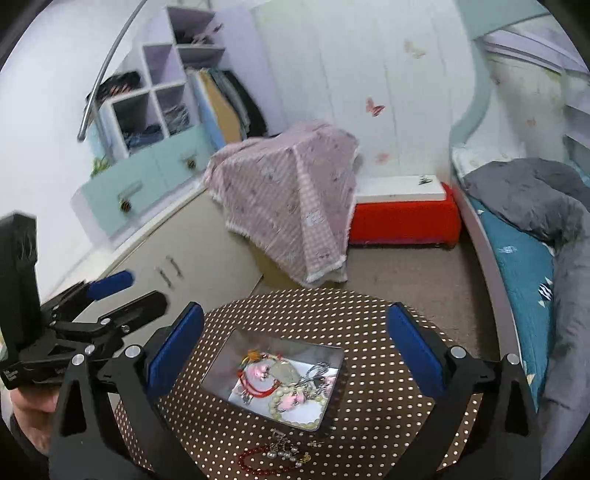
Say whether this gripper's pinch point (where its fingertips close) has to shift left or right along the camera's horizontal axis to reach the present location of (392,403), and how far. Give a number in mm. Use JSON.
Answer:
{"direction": "right", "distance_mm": 110}

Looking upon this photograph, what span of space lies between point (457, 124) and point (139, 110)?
1827 mm

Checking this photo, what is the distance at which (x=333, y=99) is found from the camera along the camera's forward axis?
4.152ft

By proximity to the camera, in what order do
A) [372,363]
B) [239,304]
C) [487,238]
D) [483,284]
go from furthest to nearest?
[483,284] → [487,238] → [239,304] → [372,363]

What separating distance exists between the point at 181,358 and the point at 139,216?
940 millimetres

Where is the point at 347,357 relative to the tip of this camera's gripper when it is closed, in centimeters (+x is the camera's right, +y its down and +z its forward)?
(6.8, 11.3, 13.1)

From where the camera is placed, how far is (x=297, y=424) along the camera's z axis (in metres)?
0.201

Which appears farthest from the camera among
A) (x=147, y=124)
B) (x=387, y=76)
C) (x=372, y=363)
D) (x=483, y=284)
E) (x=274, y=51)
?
(x=274, y=51)

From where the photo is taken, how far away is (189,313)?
0.096m

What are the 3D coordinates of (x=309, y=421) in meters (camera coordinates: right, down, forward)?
(0.018, 0.207, 0.202)

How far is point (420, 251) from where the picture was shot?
1.313m

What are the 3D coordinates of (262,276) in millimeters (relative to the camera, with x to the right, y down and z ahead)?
(-203, 224, 1447)

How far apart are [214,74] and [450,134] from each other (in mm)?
1506

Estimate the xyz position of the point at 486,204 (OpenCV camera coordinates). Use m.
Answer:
(0.932, -0.176, 0.802)

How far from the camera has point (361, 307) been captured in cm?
32.1

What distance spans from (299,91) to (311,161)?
29.80 inches

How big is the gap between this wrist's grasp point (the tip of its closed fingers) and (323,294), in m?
0.247

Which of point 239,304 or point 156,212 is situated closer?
point 239,304

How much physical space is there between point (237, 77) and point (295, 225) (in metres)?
1.143

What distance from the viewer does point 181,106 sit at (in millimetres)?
969

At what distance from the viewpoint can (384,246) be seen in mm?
1453

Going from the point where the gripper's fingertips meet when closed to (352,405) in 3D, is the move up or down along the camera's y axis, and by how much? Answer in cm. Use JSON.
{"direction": "down", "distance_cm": 15.2}

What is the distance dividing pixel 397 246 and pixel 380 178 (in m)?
0.480

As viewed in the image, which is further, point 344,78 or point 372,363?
point 344,78

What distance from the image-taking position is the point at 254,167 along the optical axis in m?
0.949

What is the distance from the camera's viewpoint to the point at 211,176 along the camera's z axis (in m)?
1.013

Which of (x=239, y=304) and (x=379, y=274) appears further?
(x=379, y=274)
